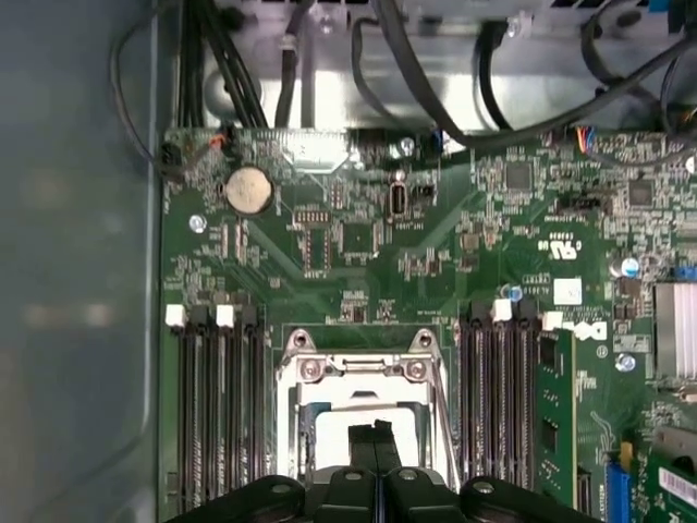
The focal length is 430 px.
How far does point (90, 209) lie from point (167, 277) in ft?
0.180

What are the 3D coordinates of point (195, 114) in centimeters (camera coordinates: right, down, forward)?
(-7.4, -7.4, 21.0)

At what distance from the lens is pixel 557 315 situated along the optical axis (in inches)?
6.91

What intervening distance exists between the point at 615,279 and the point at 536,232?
4.3cm

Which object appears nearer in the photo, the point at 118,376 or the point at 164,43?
the point at 118,376

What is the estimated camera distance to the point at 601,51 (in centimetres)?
21.7

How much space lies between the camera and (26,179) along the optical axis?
4.50 inches

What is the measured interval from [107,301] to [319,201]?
0.095 metres

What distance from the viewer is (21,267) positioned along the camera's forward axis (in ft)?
0.368

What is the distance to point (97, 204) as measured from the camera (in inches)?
5.85

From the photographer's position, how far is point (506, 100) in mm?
214

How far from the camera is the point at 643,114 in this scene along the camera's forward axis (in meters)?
0.214

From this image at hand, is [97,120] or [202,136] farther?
[202,136]

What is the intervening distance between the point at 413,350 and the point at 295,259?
0.066 metres

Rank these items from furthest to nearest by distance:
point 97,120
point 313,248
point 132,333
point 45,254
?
point 313,248, point 132,333, point 97,120, point 45,254

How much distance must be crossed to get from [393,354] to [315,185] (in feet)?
0.273

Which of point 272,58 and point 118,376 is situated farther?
point 272,58

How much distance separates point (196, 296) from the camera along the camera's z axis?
0.193 m

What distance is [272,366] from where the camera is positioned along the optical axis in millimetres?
192

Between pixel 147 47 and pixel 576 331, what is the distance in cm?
22.7

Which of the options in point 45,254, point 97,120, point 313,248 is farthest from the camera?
point 313,248

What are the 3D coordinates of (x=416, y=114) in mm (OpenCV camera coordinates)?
(35, -74, 212)

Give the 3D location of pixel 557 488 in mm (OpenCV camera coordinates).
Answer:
(85, 90, 172)
